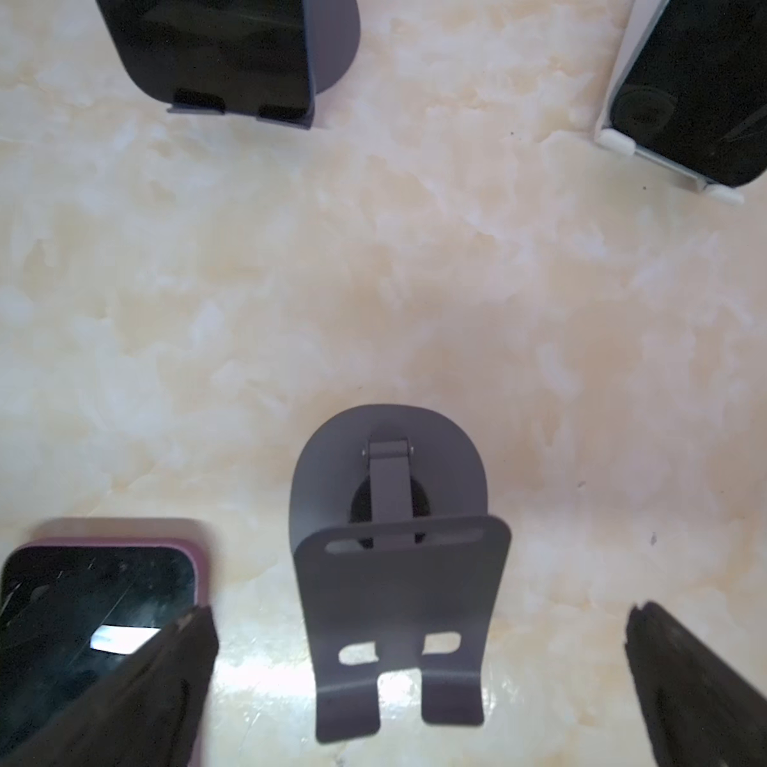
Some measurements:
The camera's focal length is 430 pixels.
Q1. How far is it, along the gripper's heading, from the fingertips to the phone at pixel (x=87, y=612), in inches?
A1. approximately 1.8 in

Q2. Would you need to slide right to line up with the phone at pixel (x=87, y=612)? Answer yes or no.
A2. no

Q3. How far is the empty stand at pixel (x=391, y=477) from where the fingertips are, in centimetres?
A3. approximately 7.4 cm

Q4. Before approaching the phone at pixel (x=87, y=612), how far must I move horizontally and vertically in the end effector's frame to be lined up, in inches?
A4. left: 4.7 in; down: 2.1 in

